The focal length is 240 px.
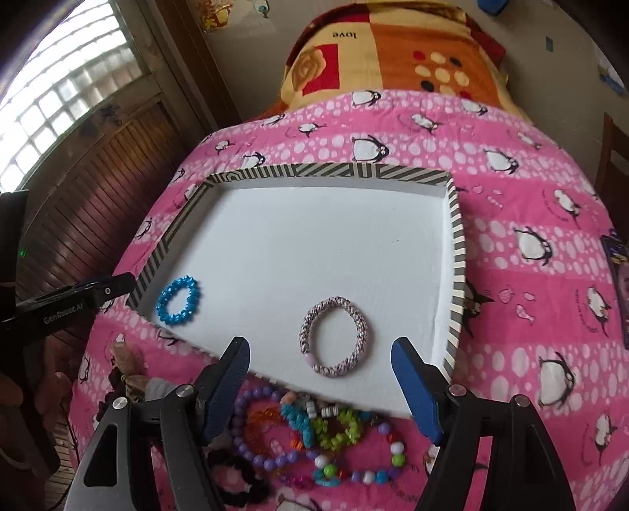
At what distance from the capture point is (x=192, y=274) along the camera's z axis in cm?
26.1

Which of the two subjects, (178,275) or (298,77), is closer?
(178,275)

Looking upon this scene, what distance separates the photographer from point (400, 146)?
0.282 m

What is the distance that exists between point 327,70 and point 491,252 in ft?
1.488

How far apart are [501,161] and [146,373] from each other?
51.4 centimetres

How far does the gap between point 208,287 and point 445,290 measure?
0.231 meters

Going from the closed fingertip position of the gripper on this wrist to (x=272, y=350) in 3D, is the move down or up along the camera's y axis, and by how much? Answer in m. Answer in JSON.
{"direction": "down", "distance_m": 0.022}

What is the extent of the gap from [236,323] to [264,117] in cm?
53.2

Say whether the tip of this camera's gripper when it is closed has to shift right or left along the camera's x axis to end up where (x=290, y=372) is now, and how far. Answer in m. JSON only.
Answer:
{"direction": "left", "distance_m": 0.021}

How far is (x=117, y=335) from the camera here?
0.813ft

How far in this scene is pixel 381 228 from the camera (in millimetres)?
228

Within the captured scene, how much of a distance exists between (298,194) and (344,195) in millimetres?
57

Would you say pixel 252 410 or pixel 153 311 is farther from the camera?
pixel 153 311

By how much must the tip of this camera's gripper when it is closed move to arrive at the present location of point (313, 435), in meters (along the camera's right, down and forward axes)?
(-0.003, 0.064, 0.004)

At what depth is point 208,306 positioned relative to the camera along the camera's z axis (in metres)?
0.231

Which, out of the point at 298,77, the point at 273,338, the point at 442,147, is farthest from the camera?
the point at 298,77

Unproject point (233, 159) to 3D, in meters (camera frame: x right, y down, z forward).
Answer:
(-0.148, -0.213, 0.377)

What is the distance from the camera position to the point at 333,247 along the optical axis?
230 mm

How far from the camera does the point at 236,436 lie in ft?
0.507

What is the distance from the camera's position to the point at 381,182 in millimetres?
245

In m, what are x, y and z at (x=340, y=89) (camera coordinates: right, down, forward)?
(0.044, -0.359, 0.353)

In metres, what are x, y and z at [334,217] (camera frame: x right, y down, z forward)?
(0.019, -0.065, 0.249)

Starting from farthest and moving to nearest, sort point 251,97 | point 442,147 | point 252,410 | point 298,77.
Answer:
point 251,97, point 298,77, point 442,147, point 252,410

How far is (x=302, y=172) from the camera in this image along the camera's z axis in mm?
270

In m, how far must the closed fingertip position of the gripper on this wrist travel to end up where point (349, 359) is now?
0.050

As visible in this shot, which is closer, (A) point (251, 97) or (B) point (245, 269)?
(B) point (245, 269)

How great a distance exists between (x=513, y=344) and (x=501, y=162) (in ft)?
0.794
